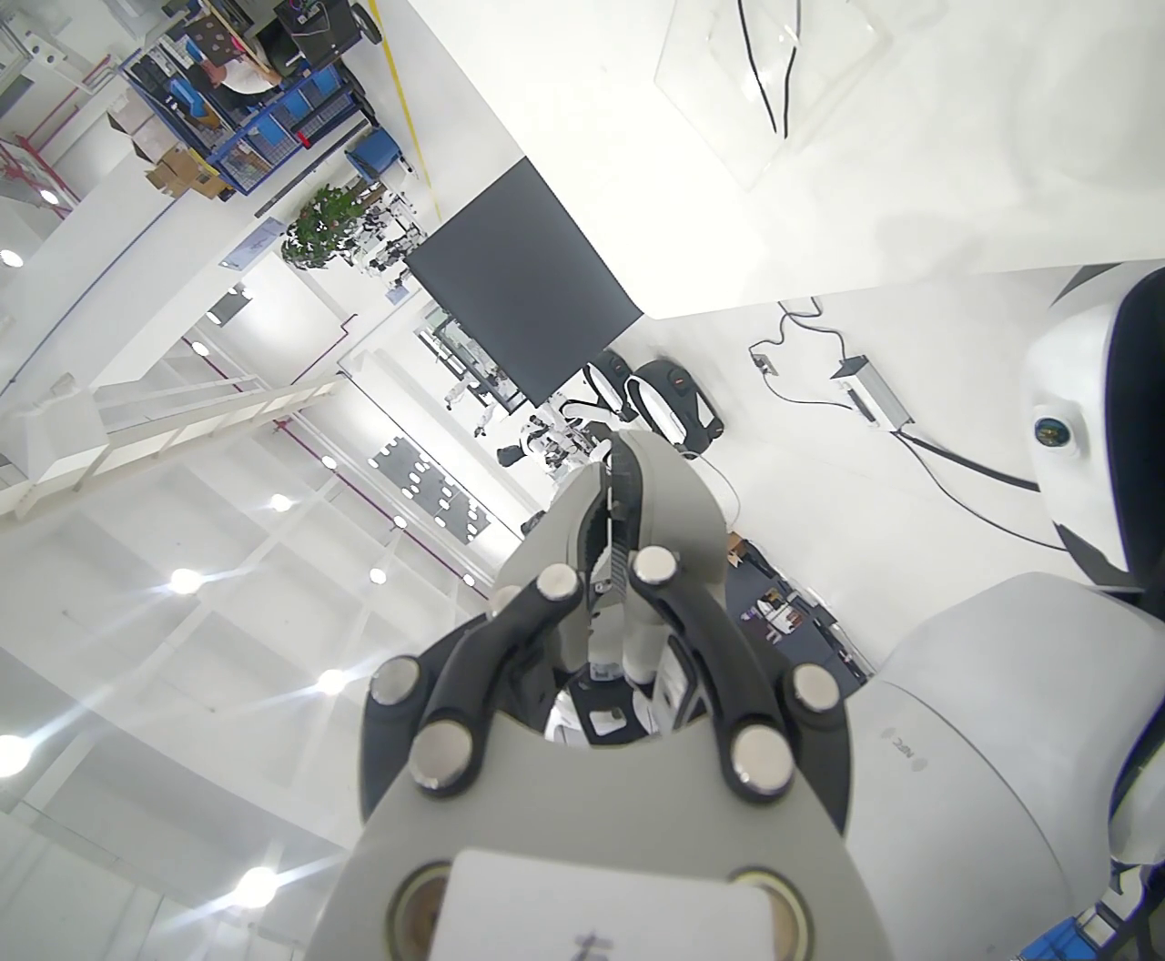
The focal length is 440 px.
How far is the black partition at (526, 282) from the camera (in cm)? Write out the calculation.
Actual size ≈ 77.4 cm
Edges: (463, 208), (592, 359)
Size in pixels = √((592 - 463)² + (359 - 208)²) = 199 px
Depth = focal length · actual size / size in pixels = 440 · 77.4 / 199 = 171.1 cm
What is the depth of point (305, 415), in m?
6.036
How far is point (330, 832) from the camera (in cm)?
339.4
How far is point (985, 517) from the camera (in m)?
1.523
